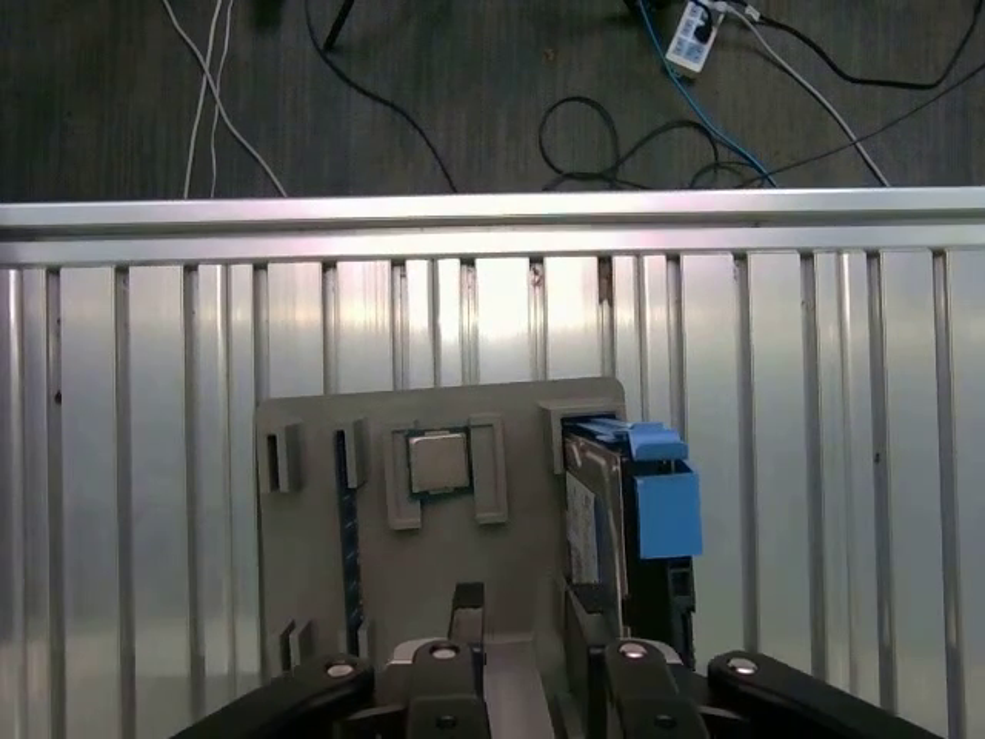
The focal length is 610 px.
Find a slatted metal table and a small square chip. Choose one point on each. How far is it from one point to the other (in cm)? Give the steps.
Slatted metal table: pixel (153, 461), depth: about 34.9 cm
Small square chip: pixel (434, 458), depth: about 33.4 cm
Difference across the image: about 16.4 cm
Depth difference = 34.9 - 33.4 = 1.5 cm
Straight-line distance = sqrt(difference across the image^2 + depth difference^2) = sqrt(16.4^2 + 1.5^2) = 16.5 cm
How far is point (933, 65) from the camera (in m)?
1.24
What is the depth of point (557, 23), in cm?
121.1
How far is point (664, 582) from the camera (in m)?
0.20
